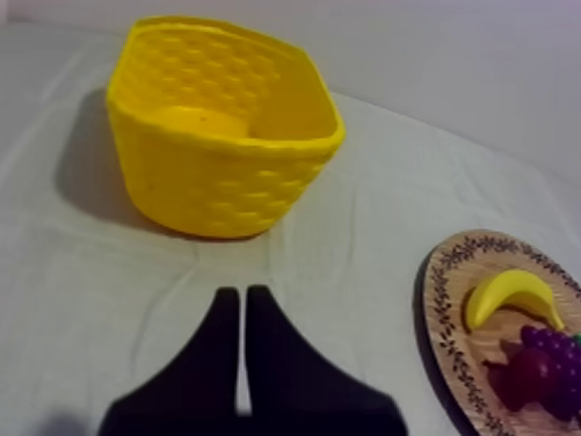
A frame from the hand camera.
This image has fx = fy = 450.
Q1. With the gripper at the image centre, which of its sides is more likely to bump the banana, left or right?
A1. right

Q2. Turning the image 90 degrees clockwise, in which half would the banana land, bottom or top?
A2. bottom

